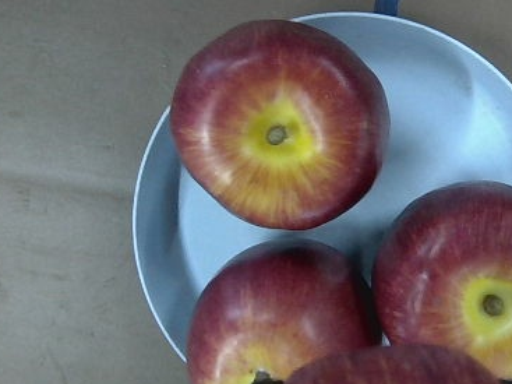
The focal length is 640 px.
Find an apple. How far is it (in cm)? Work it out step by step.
Position in the image: (279, 116)
Edge pixels: (205, 46), (357, 199)
Size in pixels = √((357 - 205)² + (199 - 46)²) = 216 px
True size ≈ 7.5 cm
Depth = focal length · true size / size in pixels = 640 · 7.5 / 216 = 22.2 cm
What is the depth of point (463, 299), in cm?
22.1
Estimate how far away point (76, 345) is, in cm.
31.0
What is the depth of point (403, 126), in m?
0.282
